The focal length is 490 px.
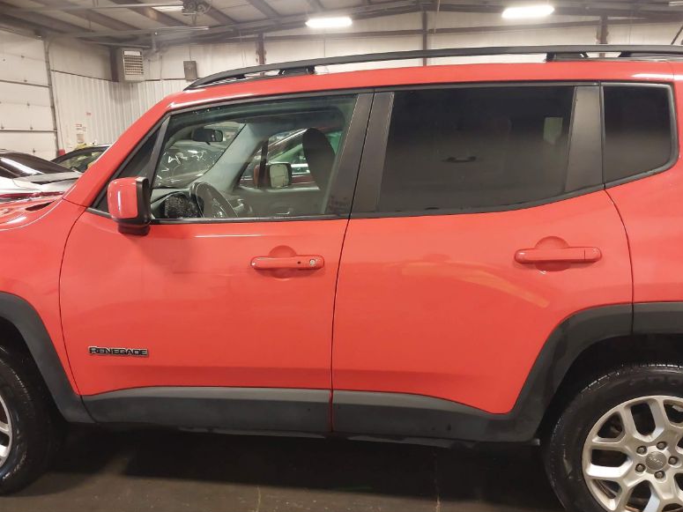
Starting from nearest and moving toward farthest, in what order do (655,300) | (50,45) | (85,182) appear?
(655,300), (85,182), (50,45)

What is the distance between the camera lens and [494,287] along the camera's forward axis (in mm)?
1674

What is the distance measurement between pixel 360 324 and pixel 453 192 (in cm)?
58

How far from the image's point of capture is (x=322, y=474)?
228cm

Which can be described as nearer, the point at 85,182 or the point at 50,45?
the point at 85,182

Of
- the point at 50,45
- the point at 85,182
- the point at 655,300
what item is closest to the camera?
the point at 655,300

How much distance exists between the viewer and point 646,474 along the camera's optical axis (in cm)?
179

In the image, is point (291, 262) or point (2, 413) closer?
point (291, 262)

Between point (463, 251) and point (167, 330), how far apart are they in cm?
113

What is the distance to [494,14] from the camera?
1270 cm

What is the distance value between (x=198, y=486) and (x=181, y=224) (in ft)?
3.94

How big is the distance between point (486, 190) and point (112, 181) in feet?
4.59

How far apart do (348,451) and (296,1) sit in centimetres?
1170

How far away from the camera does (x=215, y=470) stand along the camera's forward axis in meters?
2.31

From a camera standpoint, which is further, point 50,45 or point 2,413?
point 50,45

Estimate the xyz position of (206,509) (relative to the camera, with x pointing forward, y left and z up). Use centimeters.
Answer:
(207, 57, -107)

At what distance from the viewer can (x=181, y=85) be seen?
14238mm

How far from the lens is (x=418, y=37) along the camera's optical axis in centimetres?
1324

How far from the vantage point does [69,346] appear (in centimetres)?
191

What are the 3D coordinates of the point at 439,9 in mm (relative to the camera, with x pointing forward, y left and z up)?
(12854, -2555, 6457)

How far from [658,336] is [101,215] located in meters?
2.11

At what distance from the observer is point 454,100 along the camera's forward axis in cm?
181

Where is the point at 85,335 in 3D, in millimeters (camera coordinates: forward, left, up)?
(1894, 995, -309)
